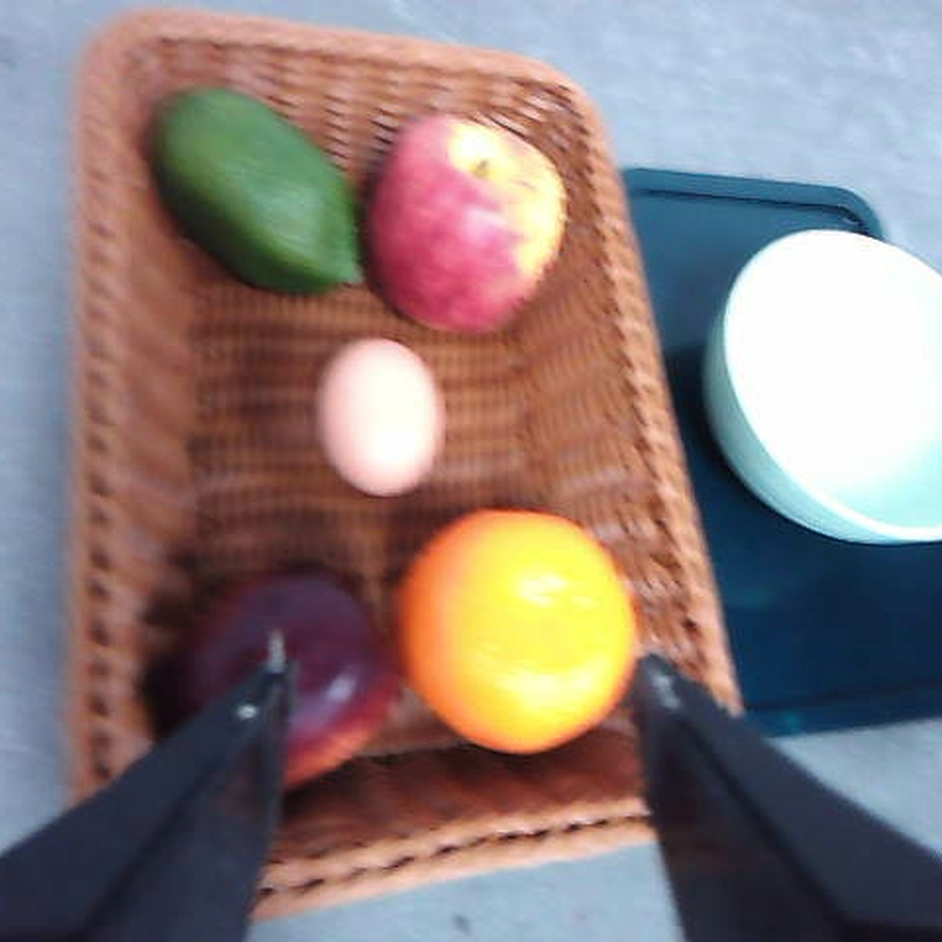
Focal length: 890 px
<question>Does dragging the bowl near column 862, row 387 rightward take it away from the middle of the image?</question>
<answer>yes</answer>
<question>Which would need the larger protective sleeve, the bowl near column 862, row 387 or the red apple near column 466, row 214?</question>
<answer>the bowl</answer>
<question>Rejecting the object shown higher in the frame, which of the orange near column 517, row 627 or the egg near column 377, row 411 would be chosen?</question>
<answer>the orange</answer>
